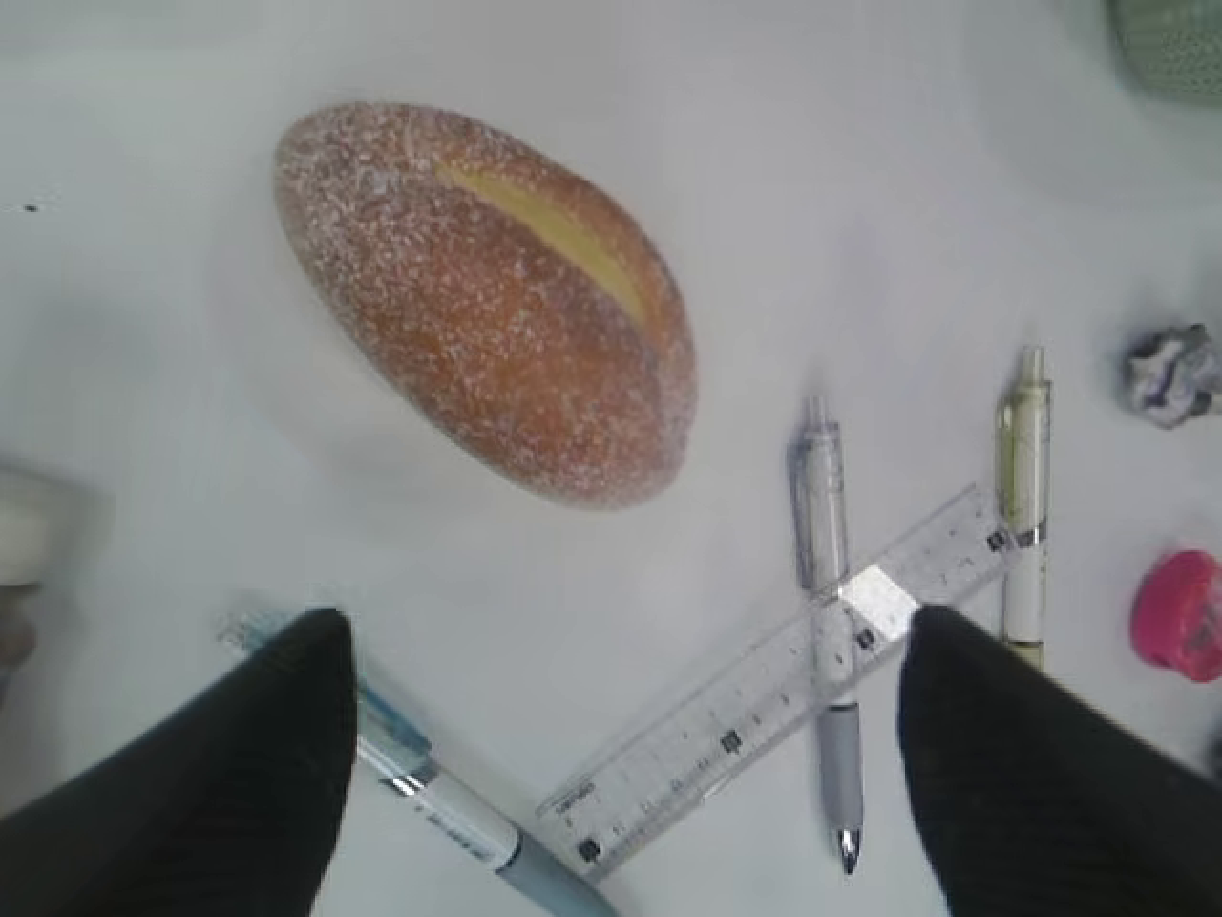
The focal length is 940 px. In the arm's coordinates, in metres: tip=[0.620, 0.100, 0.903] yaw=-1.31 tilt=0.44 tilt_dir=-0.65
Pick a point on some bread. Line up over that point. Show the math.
Bread: at (485, 306)
Where the gripper would land: (447, 499)
Gap right in the image ≈ -0.004 m
Gap up in the image ≈ 0.049 m
Image right, in the arm's axes = (cos(yaw), sin(yaw)) = (cos(-1.31), sin(-1.31)) = (0.258, -0.966)
Image up, in the arm's axes = (-sin(yaw), cos(yaw)) = (0.966, 0.258)
Move = gap right × image right + gap up × image up = -0.004 × (0.258, -0.966) + 0.049 × (0.966, 0.258) = (0.046, 0.017) m
Target = tip + move = (0.620, 0.100) + (0.046, 0.017) = (0.666, 0.117) m
Length of the move = √(0.046² + 0.017²) = 0.049 m
Lined up before the move (within 0.02 m)? 0.049 ≥ 0.02, so no
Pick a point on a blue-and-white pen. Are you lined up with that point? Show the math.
Blue-and-white pen: at (451, 810)
Where the gripper would land: (447, 499)
Gap right in the image ≈ -0.001 m
Gap up in the image ≈ -0.078 m
Image right, in the arm's axes = (cos(yaw), sin(yaw)) = (cos(-1.31), sin(-1.31)) = (0.258, -0.966)
Image up, in the arm's axes = (-sin(yaw), cos(yaw)) = (0.966, 0.258)
Move = gap right × image right + gap up × image up = -0.001 × (0.258, -0.966) + (-0.078) × (0.966, 0.258) = (-0.076, -0.019) m
Target = tip + move = (0.620, 0.100) + (-0.076, -0.019) = (0.544, 0.081) m
Length of the move = √((-0.076)² + (-0.019)²) = 0.078 m
Lined up (within 0.02 m)? 0.078 ≥ 0.02, so no
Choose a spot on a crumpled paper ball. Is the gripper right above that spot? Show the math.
Crumpled paper ball: at (1175, 373)
Where the gripper would land: (447, 499)
Gap right in the image ≈ 0.240 m
Gap up in the image ≈ 0.032 m
Image right, in the arm's axes = (cos(yaw), sin(yaw)) = (cos(-1.31), sin(-1.31)) = (0.258, -0.966)
Image up, in the arm's axes = (-sin(yaw), cos(yaw)) = (0.966, 0.258)
Move = gap right × image right + gap up × image up = 0.240 × (0.258, -0.966) + 0.032 × (0.966, 0.258) = (0.093, -0.224) m
Target = tip + move = (0.620, 0.100) + (0.093, -0.224) = (0.713, -0.124) m
Length of the move = √(0.093² + (-0.224)²) = 0.243 m
Lined up (within 0.02 m)? 0.243 ≥ 0.02, so no
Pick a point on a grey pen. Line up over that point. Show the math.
Grey pen: at (827, 631)
Where the gripper would land: (447, 499)
Gap right in the image ≈ 0.110 m
Gap up in the image ≈ -0.044 m
Image right, in the arm's axes = (cos(yaw), sin(yaw)) = (cos(-1.31), sin(-1.31)) = (0.258, -0.966)
Image up, in the arm's axes = (-sin(yaw), cos(yaw)) = (0.966, 0.258)
Move = gap right × image right + gap up × image up = 0.110 × (0.258, -0.966) + (-0.044) × (0.966, 0.258) = (-0.014, -0.118) m
Target = tip + move = (0.620, 0.100) + (-0.014, -0.118) = (0.606, -0.018) m
Length of the move = √((-0.014)² + (-0.118)²) = 0.119 m
Lined up before the move (within 0.02 m)? 0.119 ≥ 0.02, so no
